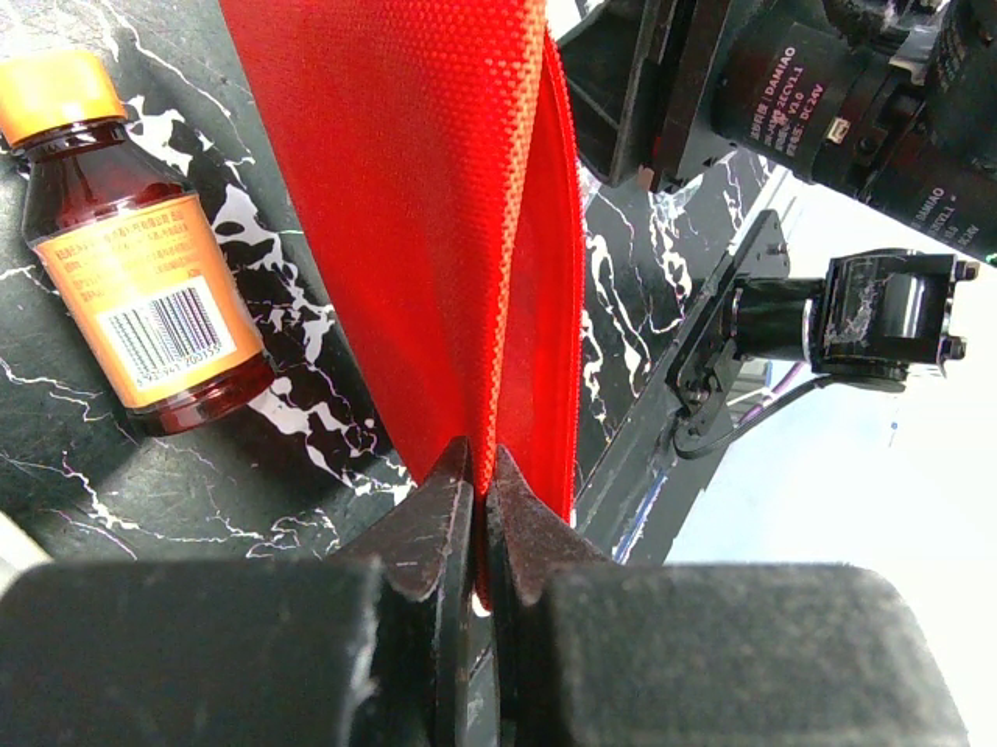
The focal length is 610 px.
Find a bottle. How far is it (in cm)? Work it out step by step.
Location: (116, 226)
Edge pixels: (50, 276), (194, 191)
Size in the image = sqrt((194 - 50)**2 + (276 - 191)**2) = 167 px
Real size ~ 4.2 cm
Depth = focal length * real size / size in the image = 610 * 4.2 / 167 = 15.3 cm
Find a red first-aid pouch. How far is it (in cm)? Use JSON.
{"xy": [475, 322], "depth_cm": 11.4}
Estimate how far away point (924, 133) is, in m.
0.162
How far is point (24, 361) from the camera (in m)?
0.174
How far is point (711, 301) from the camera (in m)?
0.454
